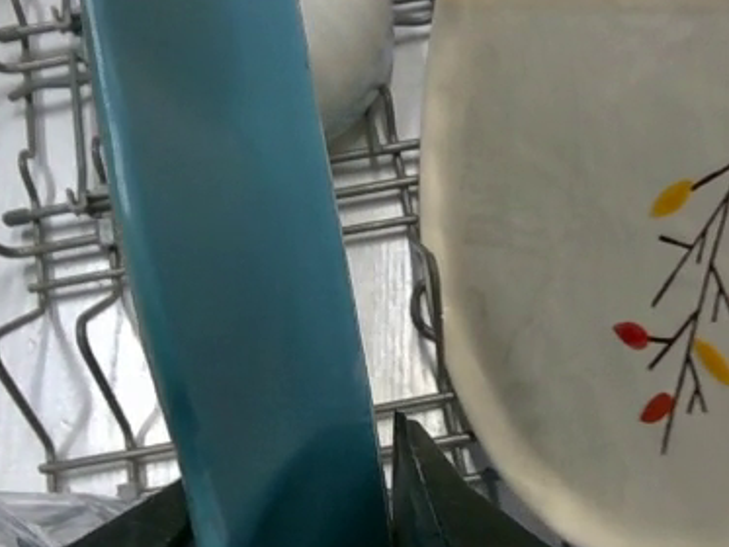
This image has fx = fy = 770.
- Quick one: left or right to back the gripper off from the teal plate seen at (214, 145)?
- Right
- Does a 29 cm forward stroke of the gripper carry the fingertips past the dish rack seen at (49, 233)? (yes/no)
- Yes
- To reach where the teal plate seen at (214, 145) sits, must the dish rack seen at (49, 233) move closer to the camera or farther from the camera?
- Closer
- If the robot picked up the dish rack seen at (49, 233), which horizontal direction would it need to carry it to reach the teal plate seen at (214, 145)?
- Right
